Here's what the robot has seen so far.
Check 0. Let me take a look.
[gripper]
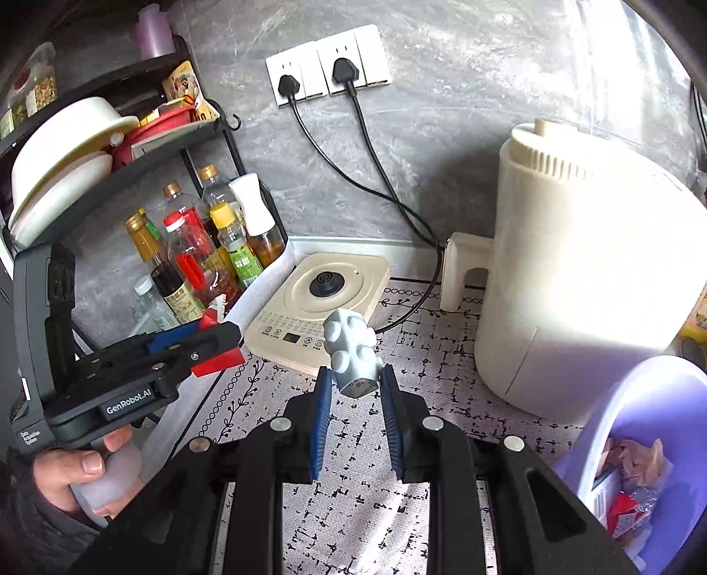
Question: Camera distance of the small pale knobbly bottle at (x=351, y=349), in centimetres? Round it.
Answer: 13

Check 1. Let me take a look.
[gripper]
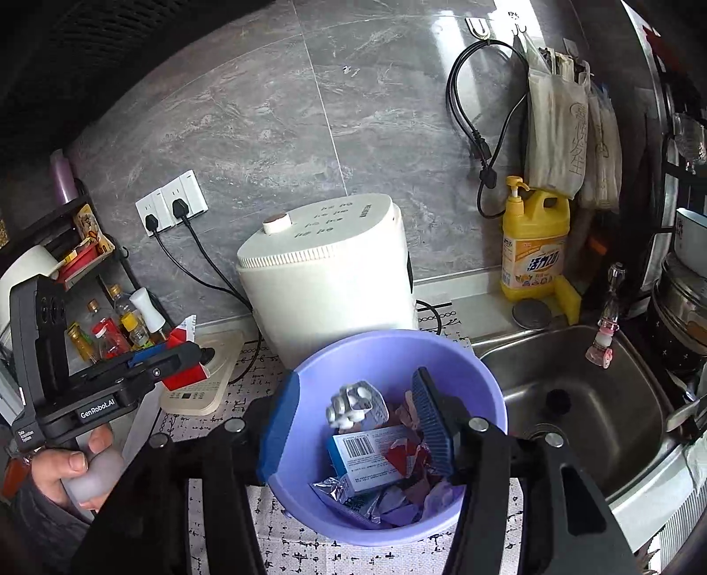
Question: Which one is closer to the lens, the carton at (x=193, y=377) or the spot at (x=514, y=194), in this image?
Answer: carton at (x=193, y=377)

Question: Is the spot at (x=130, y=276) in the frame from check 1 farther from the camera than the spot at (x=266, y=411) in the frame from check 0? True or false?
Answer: True.

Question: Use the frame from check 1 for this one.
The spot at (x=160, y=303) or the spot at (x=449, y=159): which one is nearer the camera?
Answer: spot at (x=449, y=159)

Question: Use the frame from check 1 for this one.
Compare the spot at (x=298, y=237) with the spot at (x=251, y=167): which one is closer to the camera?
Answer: spot at (x=298, y=237)

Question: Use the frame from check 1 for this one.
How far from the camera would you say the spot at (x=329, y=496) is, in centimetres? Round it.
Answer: 21

